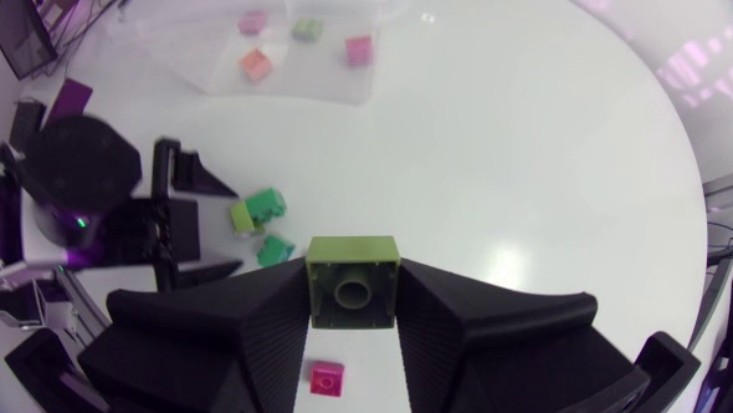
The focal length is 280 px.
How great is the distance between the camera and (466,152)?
0.294 m

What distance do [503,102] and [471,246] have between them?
0.181 metres

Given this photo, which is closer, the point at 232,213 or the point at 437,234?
the point at 232,213

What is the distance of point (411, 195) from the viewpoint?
0.944 feet

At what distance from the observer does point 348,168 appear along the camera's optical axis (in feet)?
0.964

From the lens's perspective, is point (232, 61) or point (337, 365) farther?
point (337, 365)

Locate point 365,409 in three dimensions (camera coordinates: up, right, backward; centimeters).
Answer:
(-22.6, 0.2, -25.4)

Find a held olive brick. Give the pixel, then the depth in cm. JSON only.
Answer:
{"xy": [352, 281], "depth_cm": 9.0}

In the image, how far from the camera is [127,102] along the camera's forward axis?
0.322 metres

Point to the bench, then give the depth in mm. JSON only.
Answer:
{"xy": [531, 141], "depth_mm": 295}

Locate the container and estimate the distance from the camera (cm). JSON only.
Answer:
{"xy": [342, 85], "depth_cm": 27.6}

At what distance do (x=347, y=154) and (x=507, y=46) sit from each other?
280 millimetres

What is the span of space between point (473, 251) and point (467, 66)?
22.7cm

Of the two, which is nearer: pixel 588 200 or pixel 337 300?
pixel 337 300

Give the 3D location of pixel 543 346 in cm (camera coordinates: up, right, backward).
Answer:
(-2.6, 3.2, -4.0)

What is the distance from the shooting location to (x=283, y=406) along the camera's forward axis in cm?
6.3

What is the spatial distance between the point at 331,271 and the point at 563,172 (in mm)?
328

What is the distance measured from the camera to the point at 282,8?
136 millimetres

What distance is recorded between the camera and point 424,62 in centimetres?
31.4

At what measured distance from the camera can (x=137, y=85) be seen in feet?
1.073
